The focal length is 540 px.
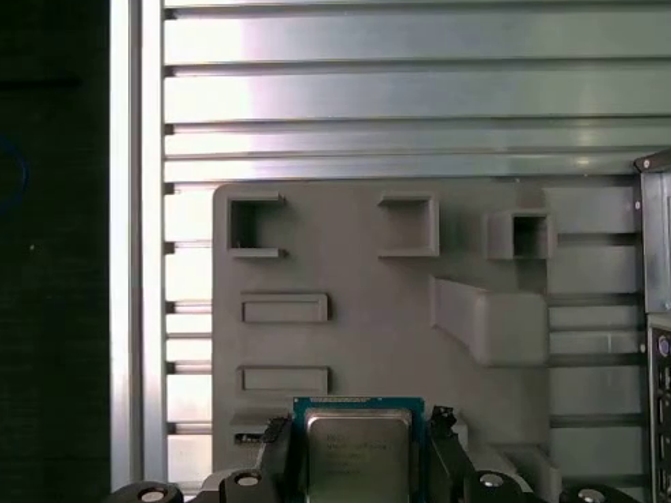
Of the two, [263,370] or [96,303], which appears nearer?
[263,370]

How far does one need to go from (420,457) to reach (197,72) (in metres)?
0.30

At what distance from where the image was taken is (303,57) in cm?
36.2

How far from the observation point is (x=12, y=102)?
1.21 m

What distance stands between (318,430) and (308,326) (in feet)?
0.67

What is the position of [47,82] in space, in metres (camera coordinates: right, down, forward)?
(-0.657, -0.385, 1.195)

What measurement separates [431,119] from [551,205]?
99 mm

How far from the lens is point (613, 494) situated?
0.11 metres

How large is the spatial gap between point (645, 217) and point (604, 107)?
79 millimetres

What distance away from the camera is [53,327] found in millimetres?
1212

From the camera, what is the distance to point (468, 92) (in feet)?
1.19

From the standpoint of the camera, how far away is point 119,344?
361 mm

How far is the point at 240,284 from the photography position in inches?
13.97

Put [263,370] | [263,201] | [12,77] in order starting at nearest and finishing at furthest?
[263,201] < [263,370] < [12,77]

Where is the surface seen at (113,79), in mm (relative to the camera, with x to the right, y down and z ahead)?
(-151, -117, 359)

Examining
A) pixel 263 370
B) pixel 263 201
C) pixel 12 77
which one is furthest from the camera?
pixel 12 77

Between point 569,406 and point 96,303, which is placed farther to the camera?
point 96,303

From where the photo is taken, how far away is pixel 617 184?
1.190 ft

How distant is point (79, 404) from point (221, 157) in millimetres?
1067

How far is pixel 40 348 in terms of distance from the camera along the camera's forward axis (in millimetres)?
1212

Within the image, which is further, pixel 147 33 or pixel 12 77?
pixel 12 77

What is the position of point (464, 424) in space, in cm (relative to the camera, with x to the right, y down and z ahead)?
(8.2, 11.1, 35.1)

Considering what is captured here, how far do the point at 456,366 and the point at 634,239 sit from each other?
0.15 metres
